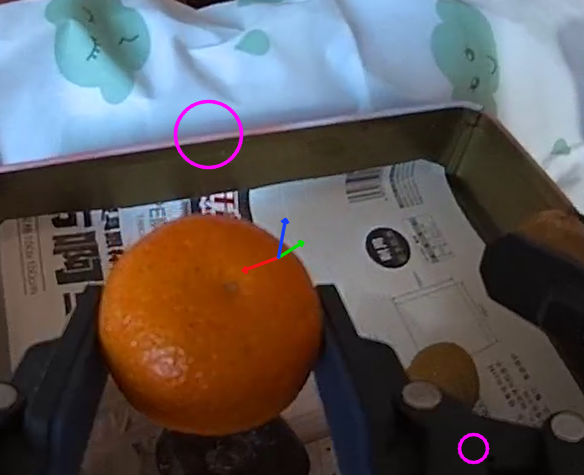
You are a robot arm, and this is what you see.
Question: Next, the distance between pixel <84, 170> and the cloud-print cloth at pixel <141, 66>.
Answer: 4.9 cm.

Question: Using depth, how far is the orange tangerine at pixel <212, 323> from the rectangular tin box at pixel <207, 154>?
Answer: 9.2 cm.

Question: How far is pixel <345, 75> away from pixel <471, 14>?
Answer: 8.7 cm.

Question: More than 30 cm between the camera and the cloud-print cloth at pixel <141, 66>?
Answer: No.

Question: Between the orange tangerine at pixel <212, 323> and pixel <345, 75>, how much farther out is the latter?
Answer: 11.4 cm.

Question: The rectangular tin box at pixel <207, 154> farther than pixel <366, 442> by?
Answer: 9.2 cm.

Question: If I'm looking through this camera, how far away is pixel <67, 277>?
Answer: 16.4 cm.

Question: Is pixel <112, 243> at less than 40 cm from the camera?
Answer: Yes.

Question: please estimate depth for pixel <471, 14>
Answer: 23.1 cm.

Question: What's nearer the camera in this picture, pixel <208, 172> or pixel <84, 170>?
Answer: Pixel <84, 170>.

